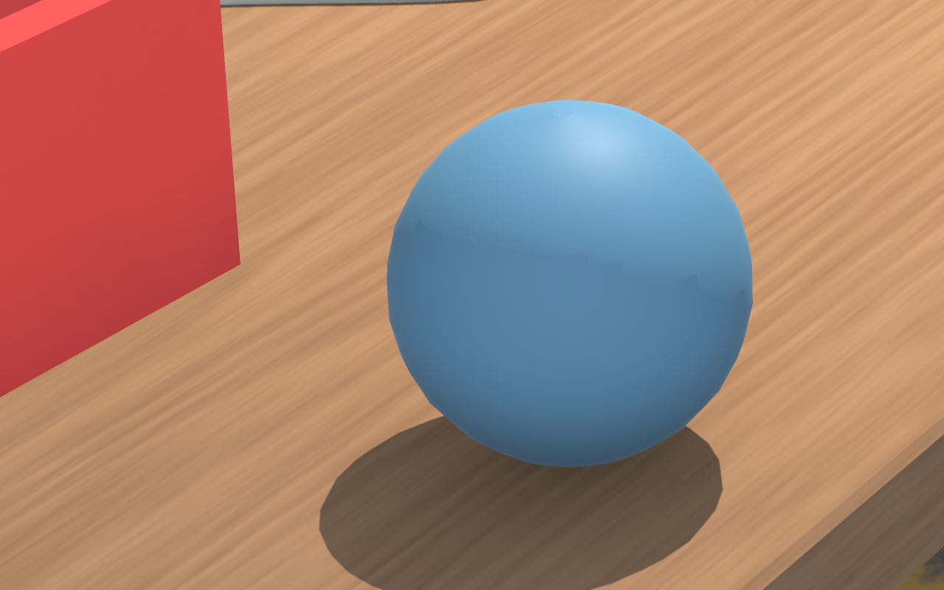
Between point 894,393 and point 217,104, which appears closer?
point 894,393

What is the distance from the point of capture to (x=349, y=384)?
875mm

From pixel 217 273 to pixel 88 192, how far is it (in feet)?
0.170

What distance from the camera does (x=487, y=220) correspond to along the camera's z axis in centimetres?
79.8

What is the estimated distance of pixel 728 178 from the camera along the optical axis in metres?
0.965

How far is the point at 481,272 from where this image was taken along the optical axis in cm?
79.6

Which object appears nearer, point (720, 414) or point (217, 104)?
point (720, 414)

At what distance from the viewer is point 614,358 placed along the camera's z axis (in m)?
0.795

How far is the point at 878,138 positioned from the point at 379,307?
0.144 metres

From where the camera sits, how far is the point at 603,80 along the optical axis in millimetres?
1024

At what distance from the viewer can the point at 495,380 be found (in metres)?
0.800

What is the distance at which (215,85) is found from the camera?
912 millimetres

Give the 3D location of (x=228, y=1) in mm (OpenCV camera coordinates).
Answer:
(-64, -77, 1081)

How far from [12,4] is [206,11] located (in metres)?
0.052

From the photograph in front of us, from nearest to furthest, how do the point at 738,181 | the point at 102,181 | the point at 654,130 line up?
1. the point at 654,130
2. the point at 102,181
3. the point at 738,181

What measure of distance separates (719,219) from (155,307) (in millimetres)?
158

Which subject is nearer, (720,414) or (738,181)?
(720,414)

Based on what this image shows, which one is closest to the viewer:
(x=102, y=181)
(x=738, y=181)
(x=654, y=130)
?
(x=654, y=130)

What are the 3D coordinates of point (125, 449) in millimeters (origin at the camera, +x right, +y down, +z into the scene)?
(-71, 32, 852)

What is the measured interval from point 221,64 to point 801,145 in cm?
15.0

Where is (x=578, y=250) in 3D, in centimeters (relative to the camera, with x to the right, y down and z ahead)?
(2.0, -0.9, 79.2)

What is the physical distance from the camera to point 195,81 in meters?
0.906

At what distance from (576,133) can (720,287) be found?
41 mm
